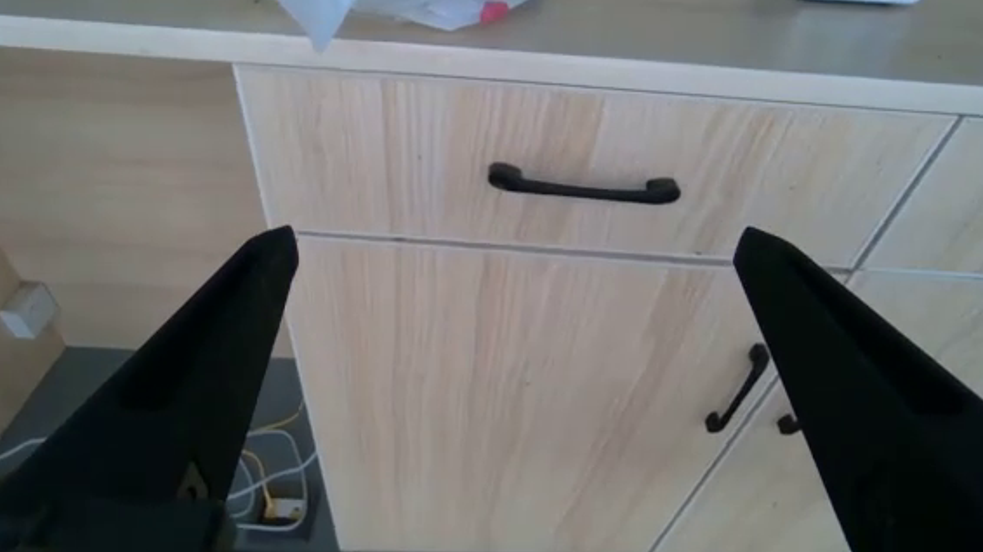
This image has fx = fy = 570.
How long is the cabinet drawer near <377, 146> please in meters? Round it. Return JSON.
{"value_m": 0.37}
what depth is the drawer handle near <504, 176> at
Use meters. Round it. Return JSON.
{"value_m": 0.32}
The cabinet drawer near <377, 146> is how far from the camera in meters? Round it. Return JSON.
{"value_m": 0.32}
